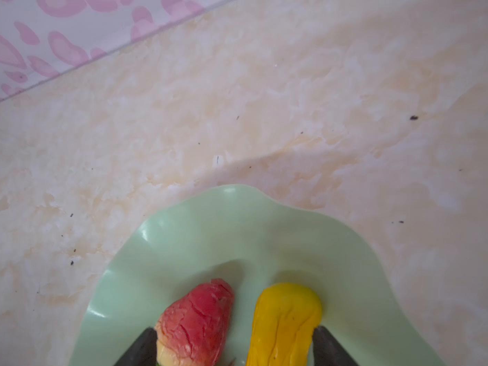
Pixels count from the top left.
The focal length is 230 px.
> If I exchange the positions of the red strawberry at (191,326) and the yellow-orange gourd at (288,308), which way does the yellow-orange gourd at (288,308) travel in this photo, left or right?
left
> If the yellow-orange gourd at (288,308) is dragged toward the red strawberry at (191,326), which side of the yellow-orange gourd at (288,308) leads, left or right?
left
